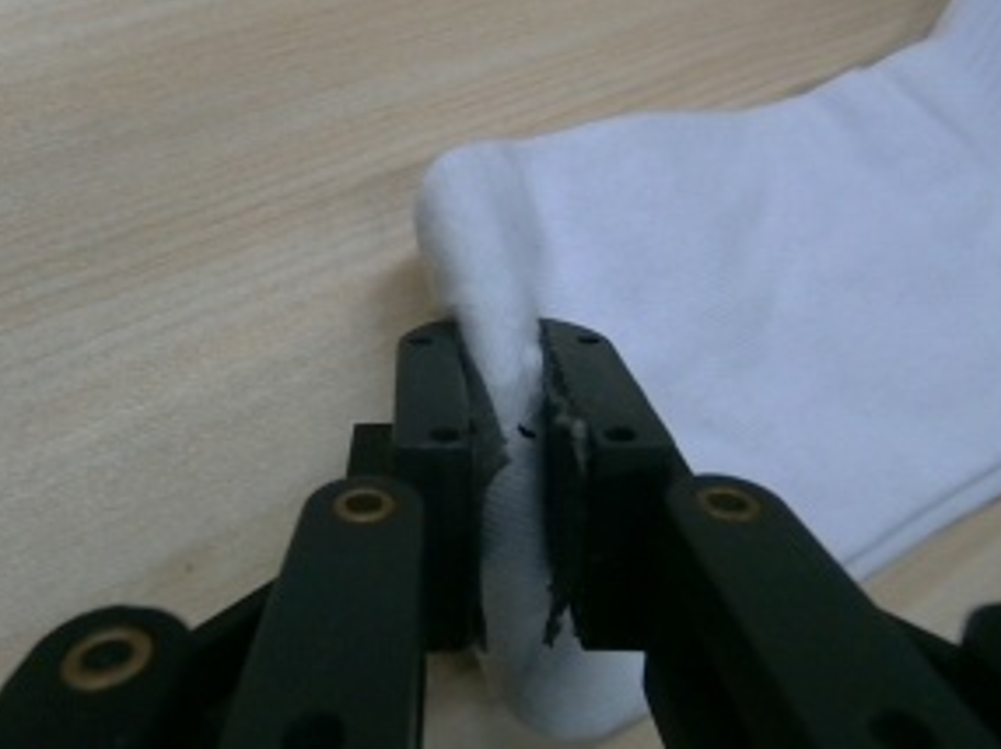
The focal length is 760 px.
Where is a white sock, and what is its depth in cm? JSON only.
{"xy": [866, 260], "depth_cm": 14.4}
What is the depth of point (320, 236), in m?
0.12
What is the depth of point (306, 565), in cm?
6.1
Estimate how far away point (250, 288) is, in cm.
11.6
